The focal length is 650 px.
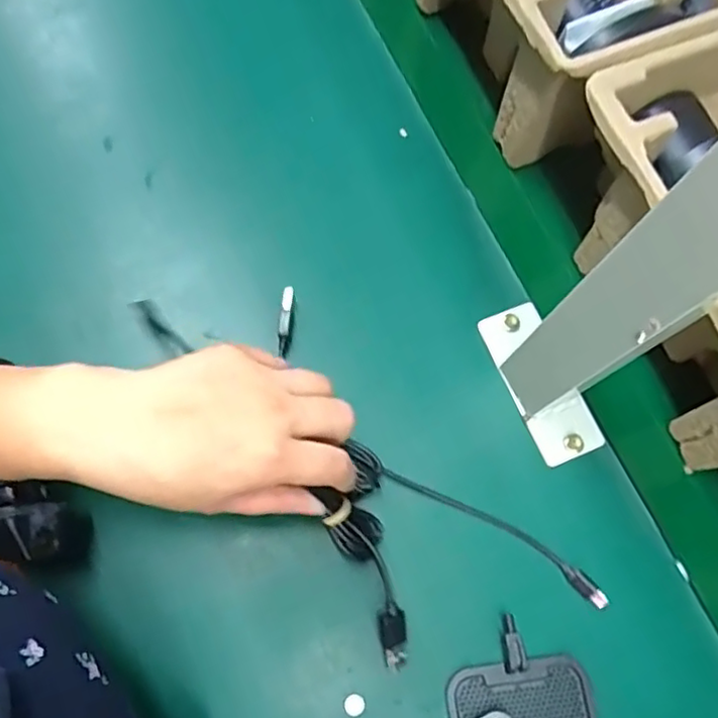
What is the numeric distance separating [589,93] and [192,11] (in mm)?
302

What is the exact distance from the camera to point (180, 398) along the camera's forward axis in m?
0.280

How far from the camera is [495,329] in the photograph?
420 mm

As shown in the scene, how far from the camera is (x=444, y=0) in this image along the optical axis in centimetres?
48.7

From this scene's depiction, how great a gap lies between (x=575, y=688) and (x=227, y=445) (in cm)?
24.1

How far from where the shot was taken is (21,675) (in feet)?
0.720

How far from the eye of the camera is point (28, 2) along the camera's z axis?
1.540 ft

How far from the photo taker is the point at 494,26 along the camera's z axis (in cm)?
46.5

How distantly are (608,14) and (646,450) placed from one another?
0.874ft

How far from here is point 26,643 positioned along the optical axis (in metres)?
0.229

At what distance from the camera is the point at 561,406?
1.318ft

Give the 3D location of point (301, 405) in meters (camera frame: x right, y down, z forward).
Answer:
(-0.028, 0.023, 0.300)

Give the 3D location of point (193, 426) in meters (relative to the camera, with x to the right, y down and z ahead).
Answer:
(-0.071, 0.030, 0.271)

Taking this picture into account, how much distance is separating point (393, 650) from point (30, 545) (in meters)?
0.194

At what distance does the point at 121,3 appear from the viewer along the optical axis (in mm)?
468

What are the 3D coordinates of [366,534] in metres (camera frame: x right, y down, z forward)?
(0.003, 0.097, 0.348)
